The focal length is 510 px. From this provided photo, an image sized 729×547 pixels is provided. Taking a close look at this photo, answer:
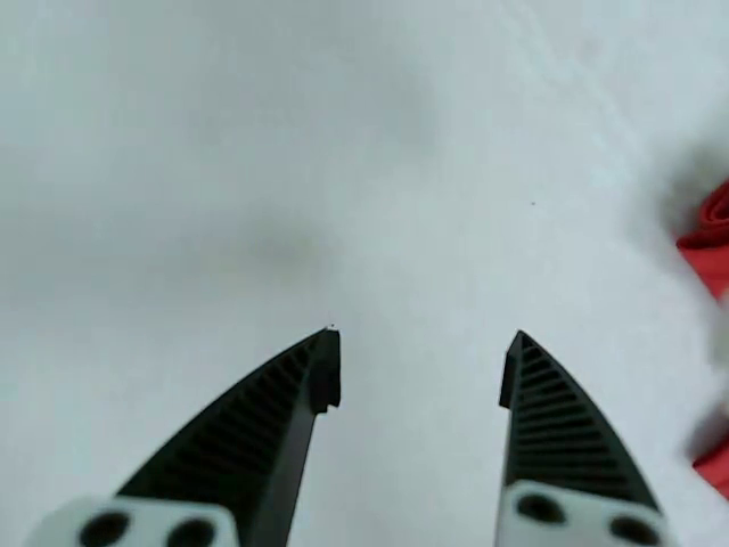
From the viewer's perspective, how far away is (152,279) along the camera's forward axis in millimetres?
189

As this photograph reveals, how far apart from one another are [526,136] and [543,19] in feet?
0.12

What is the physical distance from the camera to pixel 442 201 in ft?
0.59

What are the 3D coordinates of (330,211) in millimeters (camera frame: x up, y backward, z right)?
(22, -182, -12)

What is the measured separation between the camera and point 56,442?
0.20m

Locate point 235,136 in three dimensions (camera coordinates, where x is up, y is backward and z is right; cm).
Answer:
(4.8, -18.0, -4.5)

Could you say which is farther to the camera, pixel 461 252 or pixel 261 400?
pixel 461 252

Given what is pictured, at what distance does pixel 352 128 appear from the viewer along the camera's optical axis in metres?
0.18

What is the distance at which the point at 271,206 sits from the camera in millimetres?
183

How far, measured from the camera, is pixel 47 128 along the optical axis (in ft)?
0.60

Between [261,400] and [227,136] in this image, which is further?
[227,136]

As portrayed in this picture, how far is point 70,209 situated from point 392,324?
124 mm

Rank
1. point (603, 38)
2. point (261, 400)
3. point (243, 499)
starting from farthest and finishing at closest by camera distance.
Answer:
point (603, 38) → point (261, 400) → point (243, 499)

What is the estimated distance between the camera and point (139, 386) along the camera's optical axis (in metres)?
0.20

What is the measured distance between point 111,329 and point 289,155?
9.3 cm

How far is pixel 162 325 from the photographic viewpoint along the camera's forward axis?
0.19 metres

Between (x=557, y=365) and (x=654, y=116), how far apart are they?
0.11 metres

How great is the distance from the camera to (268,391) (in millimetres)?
107

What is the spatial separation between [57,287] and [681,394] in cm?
22.9

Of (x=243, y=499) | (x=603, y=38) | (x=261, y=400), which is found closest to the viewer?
(x=243, y=499)

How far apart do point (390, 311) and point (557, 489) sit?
11.0cm

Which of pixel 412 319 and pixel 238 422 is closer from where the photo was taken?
pixel 238 422

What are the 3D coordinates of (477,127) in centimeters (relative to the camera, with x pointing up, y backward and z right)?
(5.0, -17.5, 3.9)
